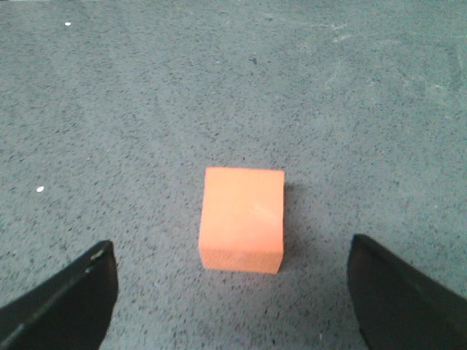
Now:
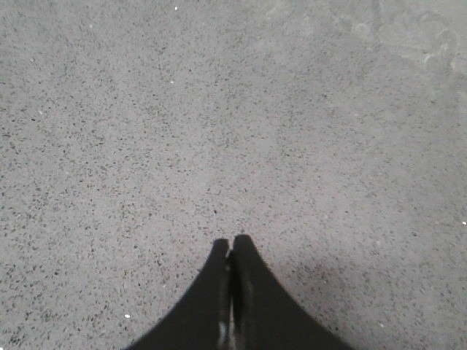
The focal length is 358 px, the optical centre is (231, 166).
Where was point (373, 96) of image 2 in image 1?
[456, 178]
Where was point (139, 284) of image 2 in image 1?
out of view
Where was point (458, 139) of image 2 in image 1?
out of view
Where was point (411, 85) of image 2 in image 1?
out of view
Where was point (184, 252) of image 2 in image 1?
out of view
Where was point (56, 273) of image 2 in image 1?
out of view
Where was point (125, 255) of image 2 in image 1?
out of view
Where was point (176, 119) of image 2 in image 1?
hidden
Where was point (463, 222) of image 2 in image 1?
out of view
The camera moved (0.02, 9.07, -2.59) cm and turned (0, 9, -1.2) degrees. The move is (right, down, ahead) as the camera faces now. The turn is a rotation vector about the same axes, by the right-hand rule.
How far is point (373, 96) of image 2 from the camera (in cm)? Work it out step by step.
Match in image 1: (456, 178)
Lens distortion: small
With the camera's turn undone = (456, 178) rotated by (0, -9, 1.2) degrees = (384, 181)
Disparity in y = 181 - 96 = 85 px
Pixels from centre = 181 - 166 = 15 px
Depth = (focal length × move down - pixels from centre × move ahead) / disparity = (358 × 9.07 - 15 × (-2.59)) / 85 = (3247.06 - (-38.85)) / 85 = 3285.91 / 85 = 38.7 cm
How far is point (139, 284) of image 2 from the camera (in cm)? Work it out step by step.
Match in image 1: out of view, so can't triangulate
Estimated depth ≈ 25.9 cm
